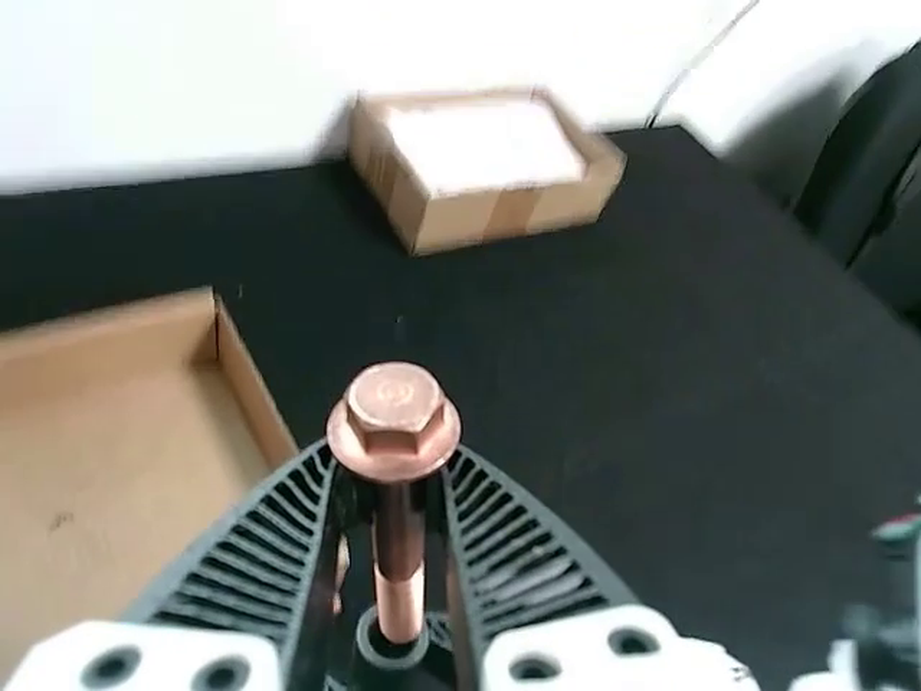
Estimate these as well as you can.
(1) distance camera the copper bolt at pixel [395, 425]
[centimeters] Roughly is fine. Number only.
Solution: 11
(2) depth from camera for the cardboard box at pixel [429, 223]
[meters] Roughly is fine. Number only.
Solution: 0.45
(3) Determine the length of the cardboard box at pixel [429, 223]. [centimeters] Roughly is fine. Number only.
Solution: 21
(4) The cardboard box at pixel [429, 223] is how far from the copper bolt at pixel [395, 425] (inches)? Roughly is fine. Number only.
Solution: 14
